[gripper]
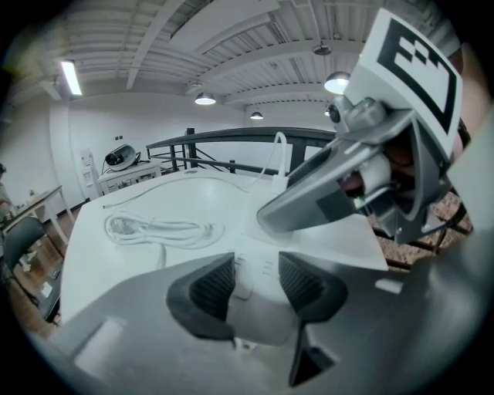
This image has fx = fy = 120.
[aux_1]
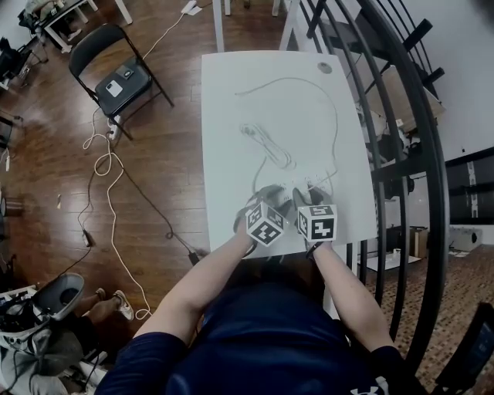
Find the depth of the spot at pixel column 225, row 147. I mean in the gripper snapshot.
4222 mm.
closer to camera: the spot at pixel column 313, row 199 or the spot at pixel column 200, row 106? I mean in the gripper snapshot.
The spot at pixel column 313, row 199.
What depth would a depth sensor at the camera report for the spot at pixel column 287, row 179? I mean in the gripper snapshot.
116 mm.
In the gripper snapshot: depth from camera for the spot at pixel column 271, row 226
99 mm.
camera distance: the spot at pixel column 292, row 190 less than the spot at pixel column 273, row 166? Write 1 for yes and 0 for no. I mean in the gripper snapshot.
1
